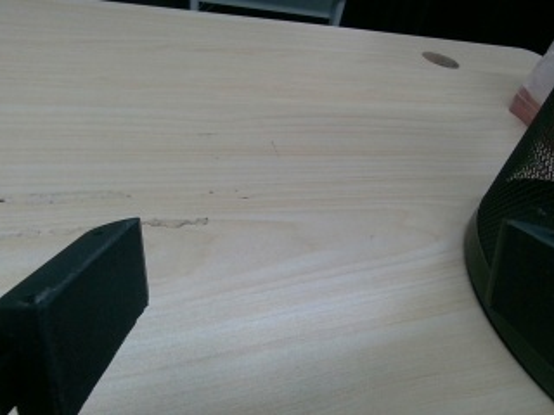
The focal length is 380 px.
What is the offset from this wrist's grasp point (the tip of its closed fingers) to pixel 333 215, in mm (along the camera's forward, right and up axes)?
(108, 21, 2)

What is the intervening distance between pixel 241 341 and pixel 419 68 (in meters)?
0.403

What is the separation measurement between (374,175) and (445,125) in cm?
12.7

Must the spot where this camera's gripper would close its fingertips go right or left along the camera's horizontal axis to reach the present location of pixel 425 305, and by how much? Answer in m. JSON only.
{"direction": "right", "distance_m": 0.061}

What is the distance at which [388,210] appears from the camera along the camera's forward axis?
233 mm

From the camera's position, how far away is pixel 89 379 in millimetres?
69

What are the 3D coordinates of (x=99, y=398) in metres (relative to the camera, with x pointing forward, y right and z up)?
(0.129, -0.061, -0.066)

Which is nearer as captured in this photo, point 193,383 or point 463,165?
point 193,383

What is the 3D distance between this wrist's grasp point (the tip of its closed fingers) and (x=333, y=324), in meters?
0.072

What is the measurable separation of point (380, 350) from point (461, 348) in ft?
0.131

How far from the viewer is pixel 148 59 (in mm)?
327

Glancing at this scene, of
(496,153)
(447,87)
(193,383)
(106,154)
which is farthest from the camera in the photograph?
(447,87)

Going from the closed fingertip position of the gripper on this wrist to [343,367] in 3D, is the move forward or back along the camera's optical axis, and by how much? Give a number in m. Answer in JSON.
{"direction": "forward", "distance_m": 0.040}

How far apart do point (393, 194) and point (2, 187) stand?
0.224 meters

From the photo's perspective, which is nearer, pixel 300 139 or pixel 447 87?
pixel 300 139

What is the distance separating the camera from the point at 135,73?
305 millimetres

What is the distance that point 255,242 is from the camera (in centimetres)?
19.4

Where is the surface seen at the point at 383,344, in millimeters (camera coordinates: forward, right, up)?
(163, 47, -60)

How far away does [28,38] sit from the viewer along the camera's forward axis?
31.8 centimetres

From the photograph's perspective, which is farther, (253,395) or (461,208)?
(461,208)

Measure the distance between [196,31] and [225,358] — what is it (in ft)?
1.160

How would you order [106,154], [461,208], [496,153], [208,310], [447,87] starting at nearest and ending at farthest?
[208,310] < [106,154] < [461,208] < [496,153] < [447,87]

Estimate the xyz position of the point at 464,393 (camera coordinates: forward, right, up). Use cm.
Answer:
(15.3, 7.8, -7.7)

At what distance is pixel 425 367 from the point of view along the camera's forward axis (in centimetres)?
15.8

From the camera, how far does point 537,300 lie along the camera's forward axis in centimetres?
7.7

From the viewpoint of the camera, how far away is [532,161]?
0.180 meters

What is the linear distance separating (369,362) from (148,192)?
0.141 metres
